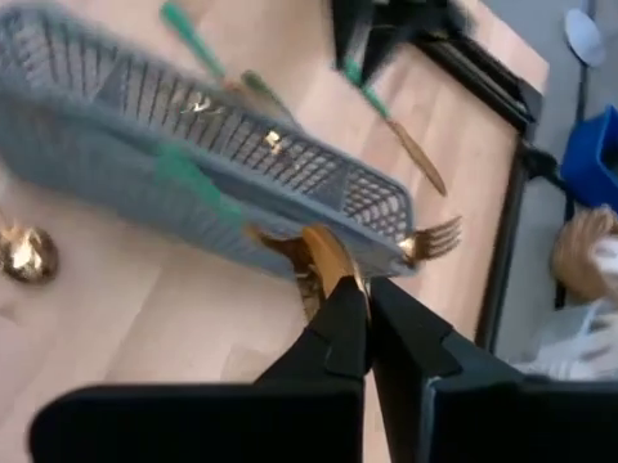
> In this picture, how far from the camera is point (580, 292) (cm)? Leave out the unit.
181.2
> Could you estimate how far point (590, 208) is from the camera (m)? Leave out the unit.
2.145
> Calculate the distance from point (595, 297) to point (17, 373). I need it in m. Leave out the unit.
2.050
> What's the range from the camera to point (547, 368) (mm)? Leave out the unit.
1453
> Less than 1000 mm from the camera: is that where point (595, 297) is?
Nope
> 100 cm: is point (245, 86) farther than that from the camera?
Nope
